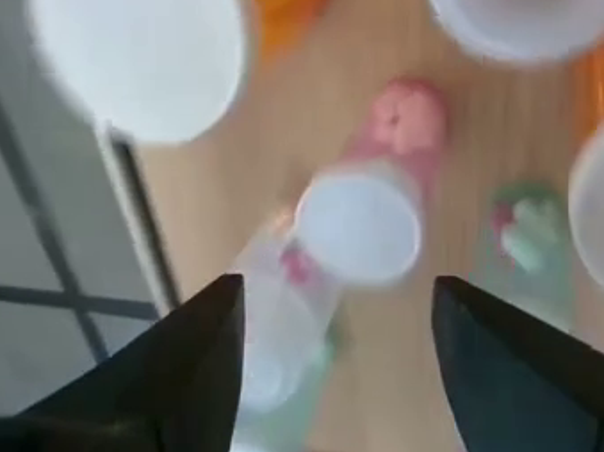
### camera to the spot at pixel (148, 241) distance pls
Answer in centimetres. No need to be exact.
27 cm.

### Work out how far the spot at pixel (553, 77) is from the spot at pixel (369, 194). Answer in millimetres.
Somewhere around 67 mm.

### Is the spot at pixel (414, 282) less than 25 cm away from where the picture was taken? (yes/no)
yes

